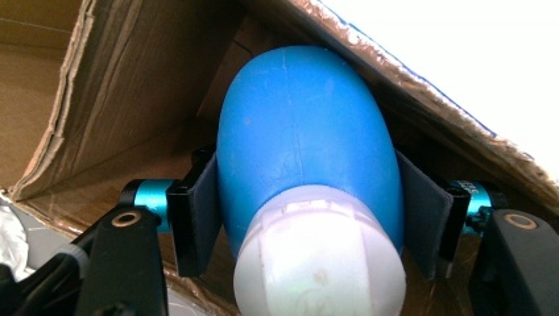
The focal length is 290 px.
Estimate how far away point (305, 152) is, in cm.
8.0
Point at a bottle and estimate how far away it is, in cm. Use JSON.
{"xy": [309, 174], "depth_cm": 7.8}
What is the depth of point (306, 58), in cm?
9.4
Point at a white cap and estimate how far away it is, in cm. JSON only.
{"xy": [319, 266], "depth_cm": 5.6}
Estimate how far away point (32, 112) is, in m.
0.128
